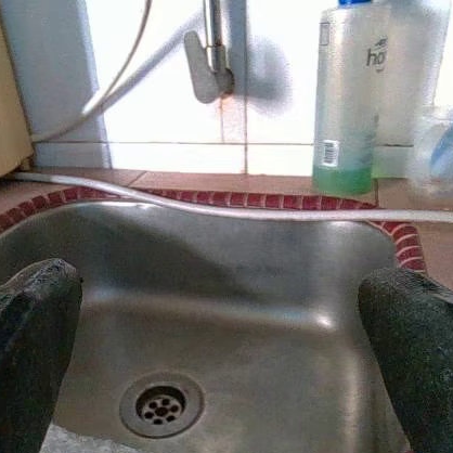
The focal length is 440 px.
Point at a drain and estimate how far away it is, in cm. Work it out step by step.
Pixel: (162, 405)
Edges: (120, 405), (202, 405)
Size in pixels = 202 - 120 = 82 px
Actual size ≈ 8.5 cm
Depth = focal length × actual size / size in pixels = 440 × 8.5 / 82 = 45.6 cm
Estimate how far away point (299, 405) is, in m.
0.415
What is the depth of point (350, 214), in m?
0.400
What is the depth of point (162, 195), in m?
0.498
